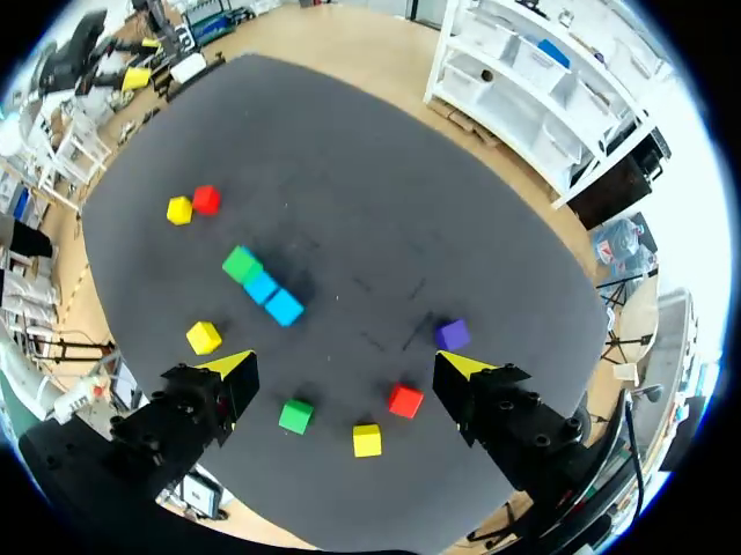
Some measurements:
> i want the purple cube seen at (x=452, y=338) where the blue cube seen at (x=281, y=306) is. how far left/right, up/down and forward/back in camera terms? In centimeters, please.
Left by 19.1 centimetres / up by 3.6 centimetres / forward by 0.8 centimetres
> Would a person carrying the purple cube seen at (x=452, y=338) over to the yellow cube seen at (x=204, y=338) have to move it toward the right or the left side of the photo?
Left
> Compared with 6.7 centimetres, is the blue cube seen at (x=281, y=306) narrower?
Yes
